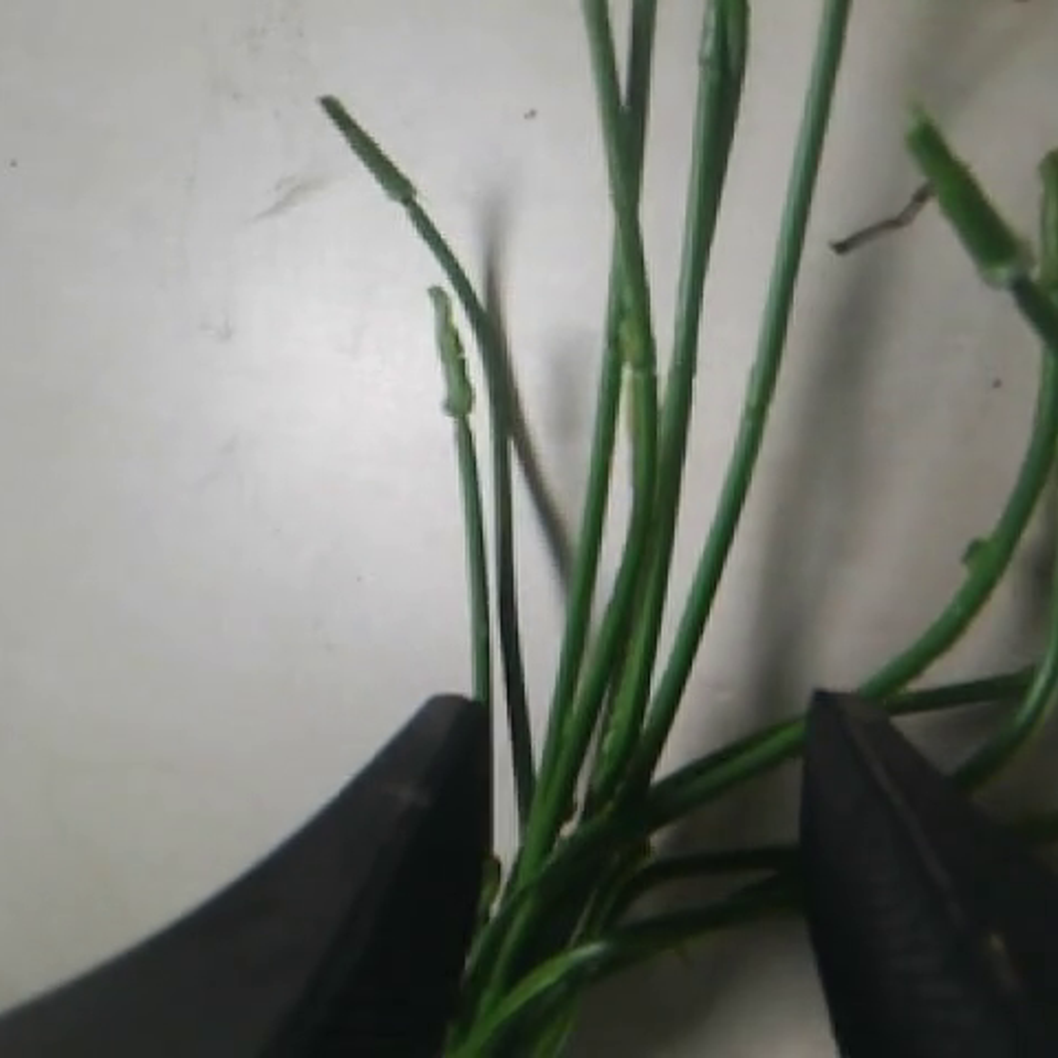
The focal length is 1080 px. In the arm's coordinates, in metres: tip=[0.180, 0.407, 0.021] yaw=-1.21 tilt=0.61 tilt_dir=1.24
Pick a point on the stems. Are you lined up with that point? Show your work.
Stems: pixel (598, 466)
Spot straight below the gripper: (745, 728)
Error right in the image ≈ -0.022 m
Error up in the image ≈ 0.034 m
Image right, in the arm's axes = (cos(yaw), sin(yaw)) = (cos(-1.21), sin(-1.21)) = (0.353, -0.936)
Image up, in the arm's axes = (-sin(yaw), cos(yaw)) = (0.936, 0.353)
Move = error right × image right + error up × image up = -0.022 × (0.353, -0.936) + 0.034 × (0.936, 0.353) = (0.024, 0.033) m
Goal = tip + move = (0.180, 0.407) + (0.024, 0.033) = (0.204, 0.440) m
Distance to move = √(0.024² + 0.033²) = 0.041 m
Lined up (within 0.02 m)? 0.041 ≥ 0.02, so no
